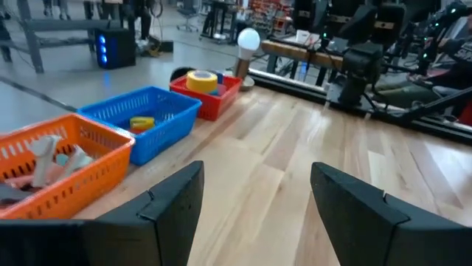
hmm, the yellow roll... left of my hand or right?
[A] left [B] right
A
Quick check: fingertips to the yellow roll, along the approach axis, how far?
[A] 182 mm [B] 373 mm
B
